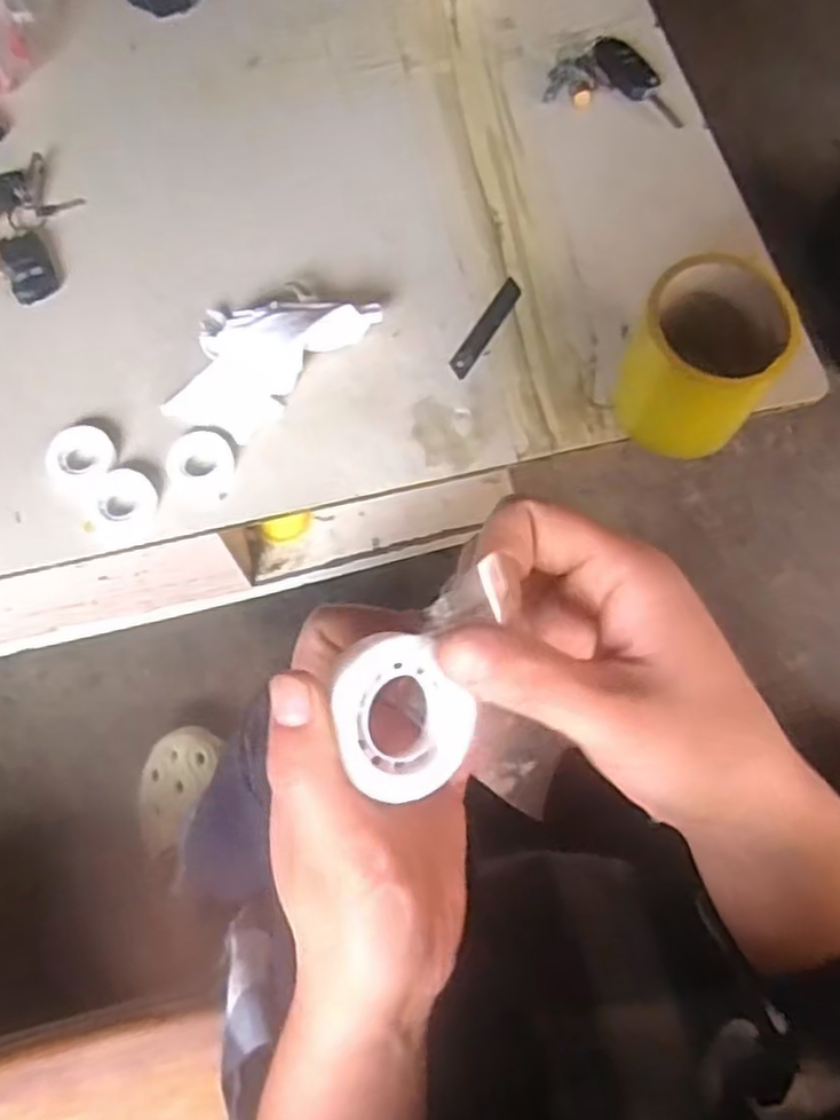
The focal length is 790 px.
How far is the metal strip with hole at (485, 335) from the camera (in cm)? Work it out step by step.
Endpoints: (517, 283), (454, 374)
Physical size ≈ 8.6 cm
Size in the image = sqrt((517 - 454)^2 + (374 - 283)^2) = 111 px
Distance = focal length * physical size / size in the image = 790 * 8.6 / 111 = 61.2 cm
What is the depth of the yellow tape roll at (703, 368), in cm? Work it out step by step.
Endpoints: (754, 262), (657, 454)
Physical size ≈ 14.6 cm
Size in the image = sqrt((754 - 657)^2 + (454 - 262)^2) = 215 px
Distance = focal length * physical size / size in the image = 790 * 14.6 / 215 = 53.6 cm
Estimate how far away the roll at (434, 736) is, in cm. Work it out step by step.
Endpoints: (403, 632), (403, 804)
Physical size ≈ 5.3 cm
Size in the image = 804 - 632 = 172 px
Distance = focal length * physical size / size in the image = 790 * 5.3 / 172 = 24.3 cm
